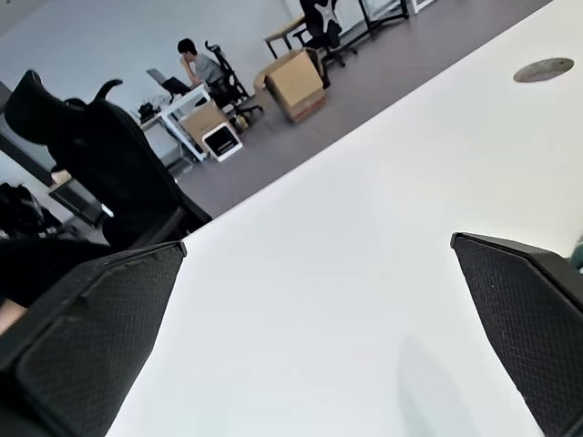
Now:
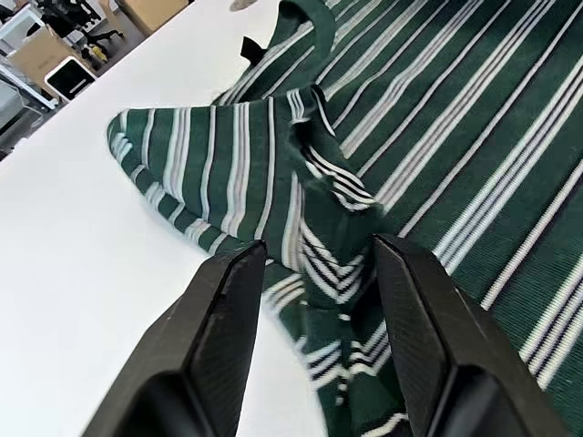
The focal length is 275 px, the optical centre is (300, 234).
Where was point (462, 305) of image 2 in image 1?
on the gripper
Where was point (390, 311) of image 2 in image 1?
on the gripper
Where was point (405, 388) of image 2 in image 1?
on the gripper
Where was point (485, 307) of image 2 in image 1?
out of view
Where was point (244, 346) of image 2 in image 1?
on the gripper
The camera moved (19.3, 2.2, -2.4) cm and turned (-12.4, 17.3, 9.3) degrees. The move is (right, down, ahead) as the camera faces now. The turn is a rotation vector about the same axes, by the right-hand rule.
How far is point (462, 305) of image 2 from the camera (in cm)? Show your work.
Same point in image 1: it moves with the camera, so can't triangulate
Depth by eye ≈ 6.0 cm
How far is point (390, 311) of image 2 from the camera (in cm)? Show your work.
Same point in image 1: it moves with the camera, so can't triangulate
Depth by eye ≈ 7.8 cm
